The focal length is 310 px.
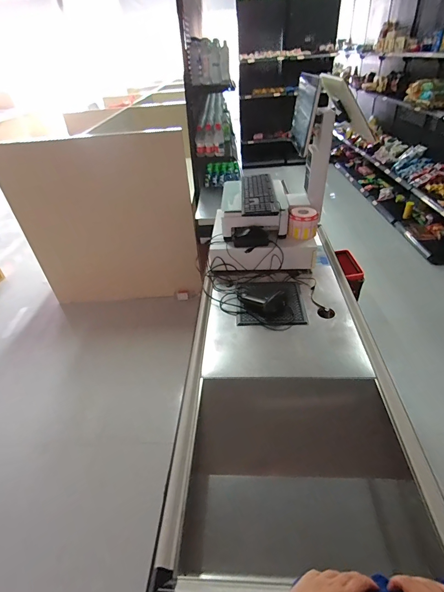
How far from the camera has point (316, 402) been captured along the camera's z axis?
1454 millimetres

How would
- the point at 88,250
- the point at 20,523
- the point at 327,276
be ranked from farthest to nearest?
1. the point at 88,250
2. the point at 20,523
3. the point at 327,276

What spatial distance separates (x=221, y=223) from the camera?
1272 millimetres

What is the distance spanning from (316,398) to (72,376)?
159.4 cm

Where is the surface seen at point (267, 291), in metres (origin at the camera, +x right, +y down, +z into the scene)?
(0.170, -0.018, 1.161)

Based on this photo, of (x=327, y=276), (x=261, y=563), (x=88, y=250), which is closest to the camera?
(x=261, y=563)

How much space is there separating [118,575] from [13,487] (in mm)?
750

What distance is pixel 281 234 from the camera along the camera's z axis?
4.008 ft

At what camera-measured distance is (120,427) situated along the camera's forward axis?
2.029 m

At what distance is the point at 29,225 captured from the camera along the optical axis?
215.5 centimetres

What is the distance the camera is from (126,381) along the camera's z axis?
2131 millimetres

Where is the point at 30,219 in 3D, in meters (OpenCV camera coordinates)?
(-1.317, -0.524, 2.150)

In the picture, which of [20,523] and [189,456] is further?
[20,523]

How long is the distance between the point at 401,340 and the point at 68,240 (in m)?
2.468

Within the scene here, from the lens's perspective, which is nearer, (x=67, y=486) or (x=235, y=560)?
(x=235, y=560)

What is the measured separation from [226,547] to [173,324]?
1752 millimetres

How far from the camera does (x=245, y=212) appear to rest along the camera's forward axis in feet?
3.699

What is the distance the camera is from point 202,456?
874 millimetres

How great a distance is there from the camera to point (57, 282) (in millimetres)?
2431

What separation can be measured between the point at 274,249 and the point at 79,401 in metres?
1.630

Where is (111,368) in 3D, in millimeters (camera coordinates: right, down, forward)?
(-753, 491, 2133)

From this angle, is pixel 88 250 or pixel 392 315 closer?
pixel 392 315

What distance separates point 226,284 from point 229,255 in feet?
0.376
